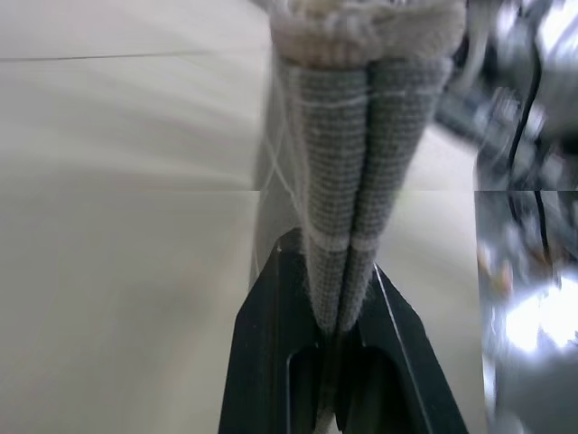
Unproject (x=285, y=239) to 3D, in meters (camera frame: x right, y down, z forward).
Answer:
(0.000, 0.004, 0.078)

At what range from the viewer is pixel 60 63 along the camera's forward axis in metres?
0.24

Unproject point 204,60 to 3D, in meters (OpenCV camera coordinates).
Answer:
(-0.081, -0.157, 0.350)

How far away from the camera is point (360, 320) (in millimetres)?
60

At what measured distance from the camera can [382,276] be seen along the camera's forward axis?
7.0 cm

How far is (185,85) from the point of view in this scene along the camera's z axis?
0.979 feet

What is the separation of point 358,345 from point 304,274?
0.057 feet

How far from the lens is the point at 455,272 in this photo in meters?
0.30

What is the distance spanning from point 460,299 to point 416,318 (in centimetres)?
24.2

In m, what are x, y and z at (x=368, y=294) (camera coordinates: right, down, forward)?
(0.015, 0.014, 0.065)

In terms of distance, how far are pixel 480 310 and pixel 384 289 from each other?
25.7 centimetres

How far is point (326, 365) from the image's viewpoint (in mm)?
63

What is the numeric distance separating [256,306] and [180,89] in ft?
0.89

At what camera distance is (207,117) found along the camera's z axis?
0.913ft

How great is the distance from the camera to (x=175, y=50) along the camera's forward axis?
1.102 feet

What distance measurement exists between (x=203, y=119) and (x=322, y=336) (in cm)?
24.4

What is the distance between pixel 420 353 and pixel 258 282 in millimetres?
31

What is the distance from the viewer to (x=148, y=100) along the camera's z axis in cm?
25.9
